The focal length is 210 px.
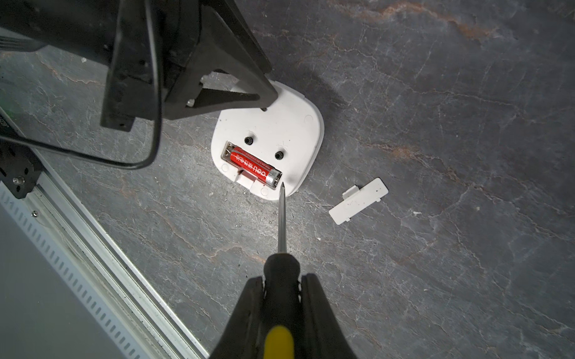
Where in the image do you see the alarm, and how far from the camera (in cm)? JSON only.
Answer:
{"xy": [287, 128], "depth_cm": 17.5}

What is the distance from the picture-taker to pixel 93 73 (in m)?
0.248

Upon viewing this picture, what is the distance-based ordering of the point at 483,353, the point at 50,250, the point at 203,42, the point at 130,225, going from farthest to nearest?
the point at 50,250, the point at 130,225, the point at 483,353, the point at 203,42

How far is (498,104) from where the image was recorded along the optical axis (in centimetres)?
17.4

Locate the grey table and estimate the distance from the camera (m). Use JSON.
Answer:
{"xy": [441, 154], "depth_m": 0.189}

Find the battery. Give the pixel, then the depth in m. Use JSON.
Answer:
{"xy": [254, 166], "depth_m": 0.186}

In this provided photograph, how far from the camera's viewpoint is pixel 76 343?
0.340m

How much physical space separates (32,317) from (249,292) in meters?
0.544

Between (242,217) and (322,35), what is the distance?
0.622 ft

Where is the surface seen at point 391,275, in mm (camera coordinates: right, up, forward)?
(104, -89, 216)

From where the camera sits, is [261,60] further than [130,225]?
No

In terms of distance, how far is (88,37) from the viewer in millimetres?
86

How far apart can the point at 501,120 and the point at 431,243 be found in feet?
0.366

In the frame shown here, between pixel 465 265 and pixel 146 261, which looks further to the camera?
pixel 146 261

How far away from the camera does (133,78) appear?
9.6cm

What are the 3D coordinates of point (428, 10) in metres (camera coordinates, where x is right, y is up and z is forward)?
(0.115, 0.129, 0.172)

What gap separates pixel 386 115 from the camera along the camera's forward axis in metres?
0.192

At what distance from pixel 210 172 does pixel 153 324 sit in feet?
0.765

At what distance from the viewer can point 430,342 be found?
22.0 centimetres

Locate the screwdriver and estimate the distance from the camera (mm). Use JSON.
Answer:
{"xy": [281, 262], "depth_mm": 85}

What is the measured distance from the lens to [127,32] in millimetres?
83
